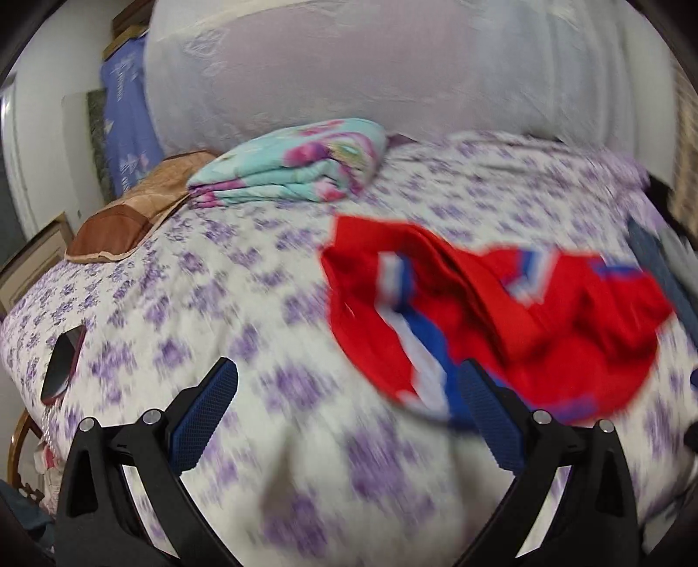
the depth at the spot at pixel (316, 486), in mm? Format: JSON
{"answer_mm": 131}
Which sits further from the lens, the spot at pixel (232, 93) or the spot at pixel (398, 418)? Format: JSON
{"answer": "spot at pixel (232, 93)"}
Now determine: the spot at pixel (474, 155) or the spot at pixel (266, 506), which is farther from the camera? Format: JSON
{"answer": "spot at pixel (474, 155)"}
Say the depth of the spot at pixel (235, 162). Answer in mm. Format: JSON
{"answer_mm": 543}
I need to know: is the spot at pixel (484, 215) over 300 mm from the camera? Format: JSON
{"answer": true}
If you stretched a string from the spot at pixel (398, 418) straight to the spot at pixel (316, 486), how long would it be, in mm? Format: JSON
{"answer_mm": 79}
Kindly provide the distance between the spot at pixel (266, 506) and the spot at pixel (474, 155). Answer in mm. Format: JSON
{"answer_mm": 857}
